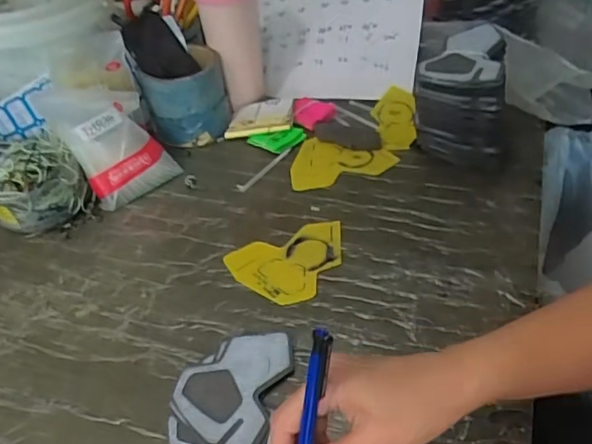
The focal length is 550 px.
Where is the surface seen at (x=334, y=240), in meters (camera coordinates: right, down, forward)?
(0.042, 0.021, 0.602)

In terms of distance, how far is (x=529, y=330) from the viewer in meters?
0.36

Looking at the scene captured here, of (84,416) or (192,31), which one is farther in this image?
(192,31)

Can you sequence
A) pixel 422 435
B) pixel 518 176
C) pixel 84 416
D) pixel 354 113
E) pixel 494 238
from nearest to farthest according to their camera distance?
pixel 422 435
pixel 84 416
pixel 494 238
pixel 518 176
pixel 354 113

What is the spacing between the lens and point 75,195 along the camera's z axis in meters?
0.66

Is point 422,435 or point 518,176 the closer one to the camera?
point 422,435

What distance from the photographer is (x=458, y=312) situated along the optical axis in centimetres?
52.2

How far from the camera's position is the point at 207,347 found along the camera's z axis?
1.699 feet

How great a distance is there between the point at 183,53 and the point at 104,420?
49.1 centimetres

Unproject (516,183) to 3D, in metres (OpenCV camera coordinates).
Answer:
(0.255, -0.044, 0.645)

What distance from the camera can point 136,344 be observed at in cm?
52.7

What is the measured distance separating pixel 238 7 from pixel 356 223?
1.047ft

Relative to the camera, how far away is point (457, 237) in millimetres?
598

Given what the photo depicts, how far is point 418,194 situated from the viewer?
655mm

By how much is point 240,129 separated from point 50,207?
26.9 cm

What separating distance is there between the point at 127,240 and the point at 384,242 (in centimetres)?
29.5

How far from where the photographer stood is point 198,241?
629mm

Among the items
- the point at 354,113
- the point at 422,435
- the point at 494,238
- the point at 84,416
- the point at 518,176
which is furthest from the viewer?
the point at 354,113

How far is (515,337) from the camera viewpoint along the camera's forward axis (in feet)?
1.16

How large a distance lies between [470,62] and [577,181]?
487 mm

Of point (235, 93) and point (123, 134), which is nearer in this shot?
point (123, 134)

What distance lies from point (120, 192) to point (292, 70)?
327 mm

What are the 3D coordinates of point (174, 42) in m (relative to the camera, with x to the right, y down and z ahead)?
(-0.162, -0.237, 0.752)
